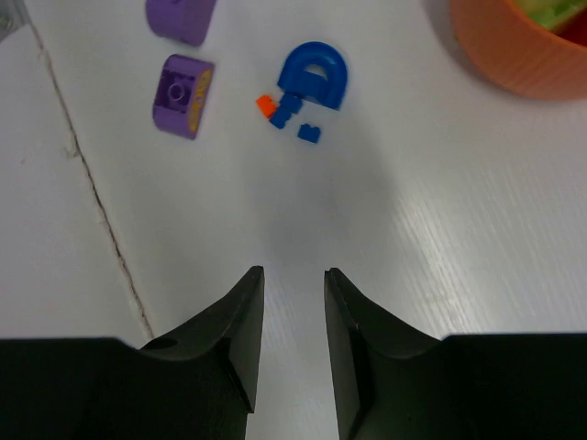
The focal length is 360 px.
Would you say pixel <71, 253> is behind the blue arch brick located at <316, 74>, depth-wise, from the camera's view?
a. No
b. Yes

b. Yes

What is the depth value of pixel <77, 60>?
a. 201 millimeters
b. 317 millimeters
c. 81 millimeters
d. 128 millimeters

b. 317 millimeters

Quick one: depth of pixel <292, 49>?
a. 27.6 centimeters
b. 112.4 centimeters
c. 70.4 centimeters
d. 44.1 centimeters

a. 27.6 centimeters

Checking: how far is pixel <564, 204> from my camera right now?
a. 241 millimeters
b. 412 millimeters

a. 241 millimeters

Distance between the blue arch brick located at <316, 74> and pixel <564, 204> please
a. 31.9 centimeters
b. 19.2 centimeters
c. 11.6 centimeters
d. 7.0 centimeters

b. 19.2 centimeters

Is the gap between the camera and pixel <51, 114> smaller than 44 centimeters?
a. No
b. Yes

b. Yes

